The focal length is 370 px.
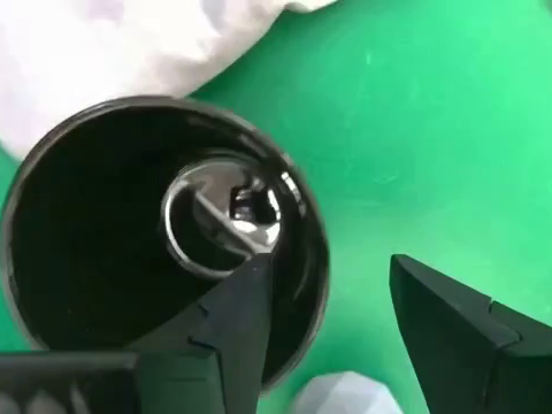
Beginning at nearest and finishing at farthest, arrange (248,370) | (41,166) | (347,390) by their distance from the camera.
(248,370)
(41,166)
(347,390)

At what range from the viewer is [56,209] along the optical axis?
13.8cm

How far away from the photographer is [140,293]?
169mm

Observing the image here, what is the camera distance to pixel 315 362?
0.224 metres

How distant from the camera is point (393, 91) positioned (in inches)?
7.45

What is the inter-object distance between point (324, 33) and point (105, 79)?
4.20 inches

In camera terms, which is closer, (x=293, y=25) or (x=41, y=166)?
(x=41, y=166)

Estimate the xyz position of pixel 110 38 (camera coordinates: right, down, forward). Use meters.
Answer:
(-0.072, -0.074, 0.168)

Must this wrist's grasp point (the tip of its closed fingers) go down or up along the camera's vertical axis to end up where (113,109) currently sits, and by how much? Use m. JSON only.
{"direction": "up", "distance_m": 0.048}

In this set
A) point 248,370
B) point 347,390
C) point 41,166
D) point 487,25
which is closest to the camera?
point 248,370

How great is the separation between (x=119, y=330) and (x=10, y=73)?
138 millimetres

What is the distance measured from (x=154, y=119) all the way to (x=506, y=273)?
7.80 inches

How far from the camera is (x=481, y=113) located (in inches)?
7.33

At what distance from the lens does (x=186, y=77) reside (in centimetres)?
16.8

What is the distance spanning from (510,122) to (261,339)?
0.582 feet

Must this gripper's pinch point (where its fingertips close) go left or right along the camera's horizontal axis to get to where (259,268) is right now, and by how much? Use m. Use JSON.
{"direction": "left", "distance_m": 0.023}

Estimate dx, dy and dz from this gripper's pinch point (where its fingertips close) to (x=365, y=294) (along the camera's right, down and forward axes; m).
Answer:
(0.033, 0.032, 0.105)

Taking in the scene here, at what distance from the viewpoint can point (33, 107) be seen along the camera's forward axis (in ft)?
0.616

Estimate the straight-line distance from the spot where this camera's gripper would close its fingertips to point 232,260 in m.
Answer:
0.090

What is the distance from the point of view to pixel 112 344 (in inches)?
5.81

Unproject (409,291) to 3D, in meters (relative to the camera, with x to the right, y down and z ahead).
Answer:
(0.034, 0.021, 0.092)

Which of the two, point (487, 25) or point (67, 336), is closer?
point (67, 336)

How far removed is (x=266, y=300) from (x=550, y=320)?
20.3 centimetres

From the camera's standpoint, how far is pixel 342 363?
0.731 ft

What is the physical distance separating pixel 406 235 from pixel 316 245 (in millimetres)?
105

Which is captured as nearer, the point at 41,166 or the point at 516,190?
the point at 41,166

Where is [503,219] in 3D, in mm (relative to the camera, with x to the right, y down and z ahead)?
(125, 7, 196)
